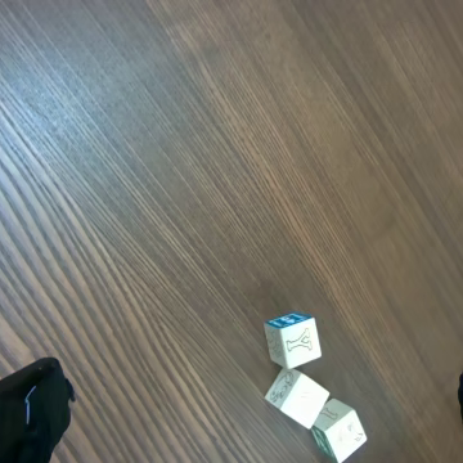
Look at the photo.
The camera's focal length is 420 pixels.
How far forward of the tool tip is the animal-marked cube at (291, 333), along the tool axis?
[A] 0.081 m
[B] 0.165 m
B
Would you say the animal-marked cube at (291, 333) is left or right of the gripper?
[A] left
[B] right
B
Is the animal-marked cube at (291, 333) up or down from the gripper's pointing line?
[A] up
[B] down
B
